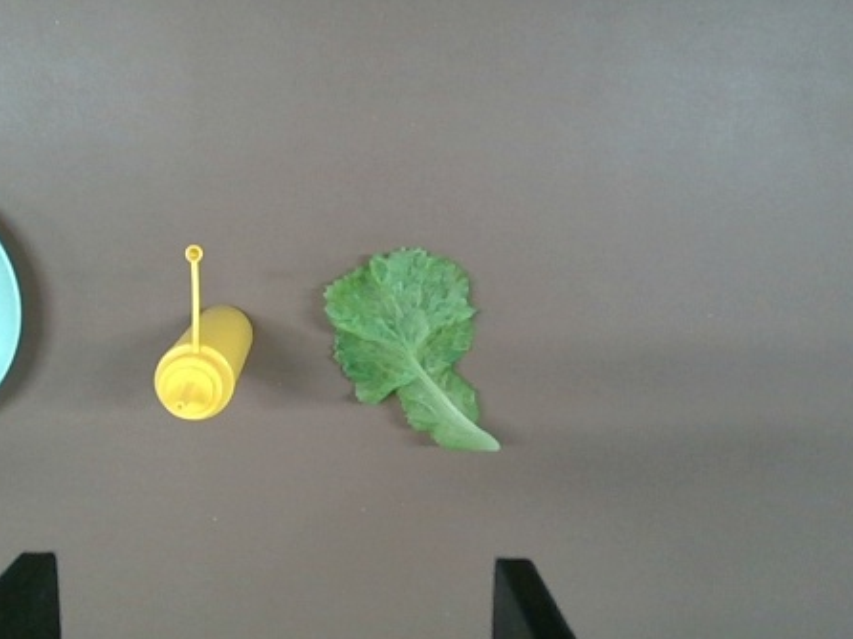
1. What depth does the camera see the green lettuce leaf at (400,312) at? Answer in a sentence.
The z-distance from the camera to the green lettuce leaf at (400,312) is 22.0 inches.
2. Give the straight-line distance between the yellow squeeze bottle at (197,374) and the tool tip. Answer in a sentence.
The straight-line distance between the gripper tips and the yellow squeeze bottle at (197,374) is 10.8 inches.
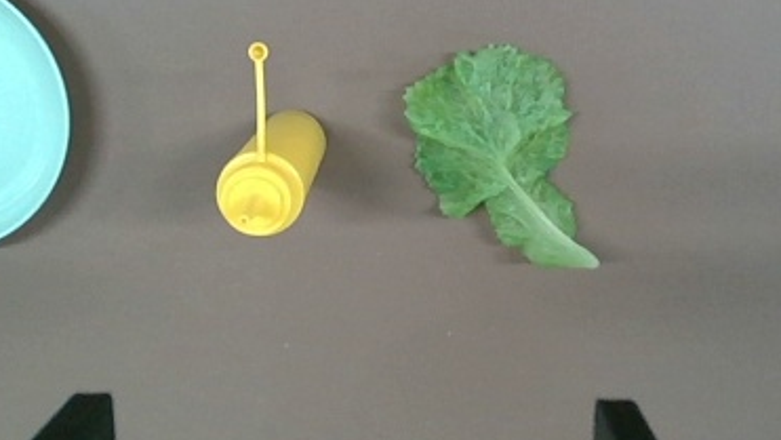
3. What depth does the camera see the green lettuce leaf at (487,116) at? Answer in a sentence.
The z-distance from the camera to the green lettuce leaf at (487,116) is 21.9 inches.
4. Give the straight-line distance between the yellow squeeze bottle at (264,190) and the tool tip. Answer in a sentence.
The straight-line distance between the gripper tips and the yellow squeeze bottle at (264,190) is 10.7 inches.
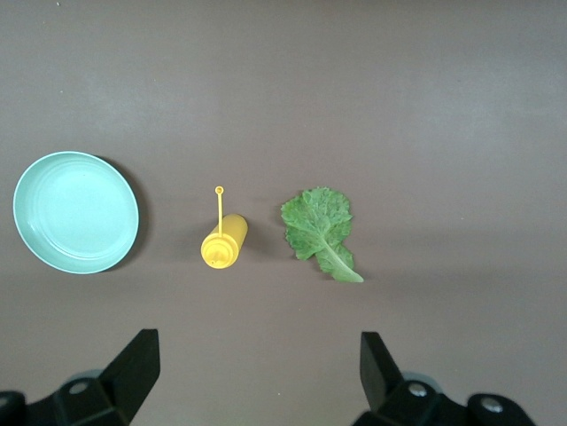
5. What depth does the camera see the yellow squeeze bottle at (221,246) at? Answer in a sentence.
The z-distance from the camera to the yellow squeeze bottle at (221,246) is 16.5 inches.
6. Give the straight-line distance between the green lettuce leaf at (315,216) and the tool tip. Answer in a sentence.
The straight-line distance between the gripper tips and the green lettuce leaf at (315,216) is 15.6 inches.
